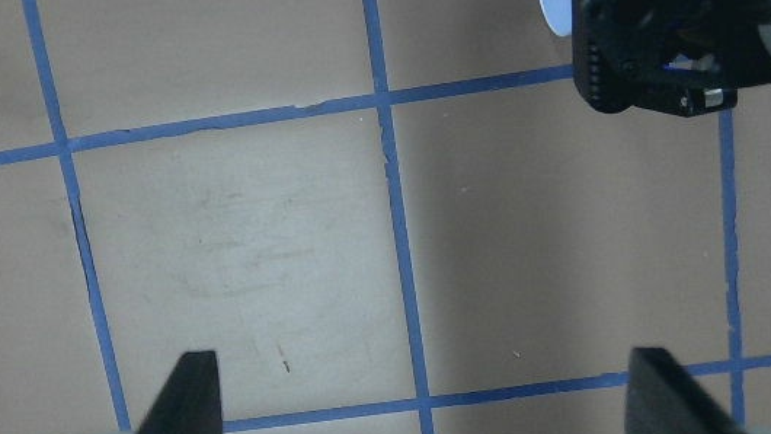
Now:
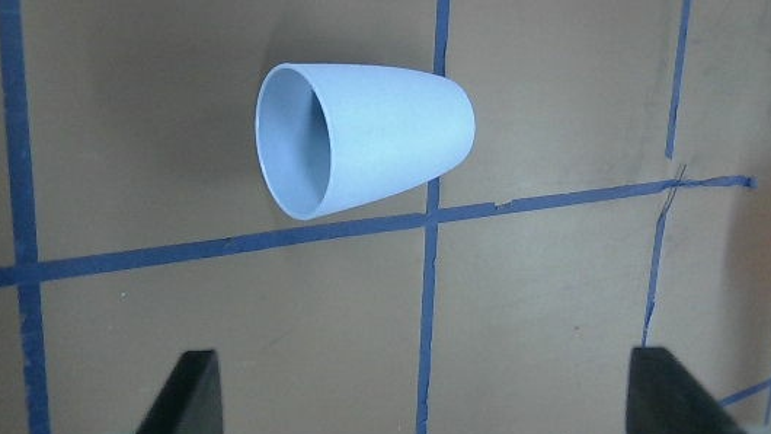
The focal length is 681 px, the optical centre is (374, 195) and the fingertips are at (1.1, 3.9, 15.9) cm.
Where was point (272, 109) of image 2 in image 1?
out of view
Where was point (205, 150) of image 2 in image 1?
[499, 2]
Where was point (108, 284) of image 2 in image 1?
[434, 107]
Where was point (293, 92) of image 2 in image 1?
out of view
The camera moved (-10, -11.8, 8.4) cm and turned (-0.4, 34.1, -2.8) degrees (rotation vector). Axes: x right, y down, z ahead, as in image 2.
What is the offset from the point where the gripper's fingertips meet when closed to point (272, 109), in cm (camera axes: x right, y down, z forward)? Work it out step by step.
Same point in image 1: out of view, so can't triangulate
Estimated depth ≈ 36.7 cm
Right of the camera = (x - centre x) · depth / focal length = (272 - 374) · 36.7 / 681 = -5.5 cm
Down from the camera = (y - centre y) · depth / focal length = (109 - 195) · 36.7 / 681 = -4.6 cm
From the fingertips = (right, down, depth) - fingertips = (-5.5, -4.6, 36.7) - (1.1, 3.9, 15.9) = (-6.6, -8.5, 20.8) cm
Would the fingertips close on that exact spot? no
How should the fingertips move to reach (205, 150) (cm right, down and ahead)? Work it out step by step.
Same point in image 1: (499, 2)
Lens distortion: small
Corrected for the turn = (499, 2) rotated by (0.4, -34.1, 2.8) degrees = (86, -21)
Parallax in y = -21 - 150 = -171 px
Pixels from centre = -21 - 195 = -216 px
Depth = (focal length · move down - pixels from centre · move ahead) / parallax = (681 · (-11.8) - (-216) · 8.4) / (-171) = (-8035.8 - (-1814.4)) / (-171) = -6221.4 / (-171) = 36.4 cm
Right of the camera = (x - centre x) · depth / focal length = (205 - 374) · 36.4 / 681 = -9.0 cm
Down from the camera = (y - centre y) · depth / focal length = (150 - 195) · 36.4 / 681 = -2.4 cm
From the fingertips = (right, down, depth) - fingertips = (-9.0, -2.4, 36.4) - (1.1, 3.9, 15.9) = (-10.1, -6.3, 20.5) cm
Would the fingertips close on that exact spot? no
